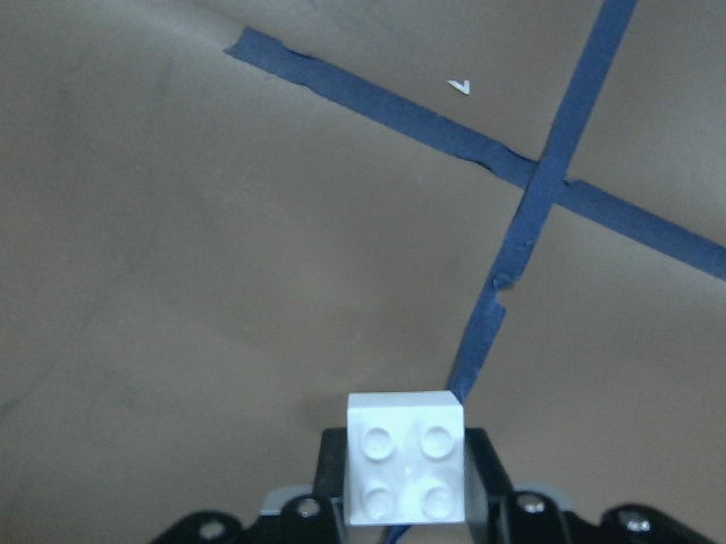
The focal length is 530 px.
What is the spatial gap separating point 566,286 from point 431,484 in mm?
75

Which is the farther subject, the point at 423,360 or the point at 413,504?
the point at 423,360

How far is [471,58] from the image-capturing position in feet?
0.539

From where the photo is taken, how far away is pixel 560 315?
0.169m

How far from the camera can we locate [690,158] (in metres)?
0.170

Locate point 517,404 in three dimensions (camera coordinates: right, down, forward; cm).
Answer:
(4.9, 4.2, 16.9)

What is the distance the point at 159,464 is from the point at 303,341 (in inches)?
2.30

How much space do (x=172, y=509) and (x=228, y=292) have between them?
7.0cm

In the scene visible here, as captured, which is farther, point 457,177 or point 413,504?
point 457,177

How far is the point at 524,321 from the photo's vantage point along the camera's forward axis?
0.553ft

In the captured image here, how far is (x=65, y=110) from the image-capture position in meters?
0.157

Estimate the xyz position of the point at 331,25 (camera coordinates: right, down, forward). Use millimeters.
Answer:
(-10, -76, 161)

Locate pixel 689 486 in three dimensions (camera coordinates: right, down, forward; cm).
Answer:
(10.8, 7.1, 17.4)

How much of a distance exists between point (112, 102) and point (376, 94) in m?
0.079

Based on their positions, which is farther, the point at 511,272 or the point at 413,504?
the point at 511,272

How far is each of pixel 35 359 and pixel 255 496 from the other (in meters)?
0.079

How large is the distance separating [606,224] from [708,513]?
0.339 feet

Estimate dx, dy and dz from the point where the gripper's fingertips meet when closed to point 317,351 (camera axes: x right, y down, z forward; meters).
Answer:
(-0.027, -0.033, 0.005)

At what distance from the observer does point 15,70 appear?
15.6cm

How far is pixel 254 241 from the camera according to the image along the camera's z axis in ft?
0.533

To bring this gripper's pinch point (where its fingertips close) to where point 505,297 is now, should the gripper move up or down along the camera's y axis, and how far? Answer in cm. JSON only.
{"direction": "up", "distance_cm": 5.0}

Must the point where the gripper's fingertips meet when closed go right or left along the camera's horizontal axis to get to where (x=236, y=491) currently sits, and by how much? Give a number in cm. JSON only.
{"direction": "left", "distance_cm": 5.2}

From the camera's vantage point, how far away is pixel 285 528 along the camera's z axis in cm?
10.7

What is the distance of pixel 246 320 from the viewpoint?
16.3cm

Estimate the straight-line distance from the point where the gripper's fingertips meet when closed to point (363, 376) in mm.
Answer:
28
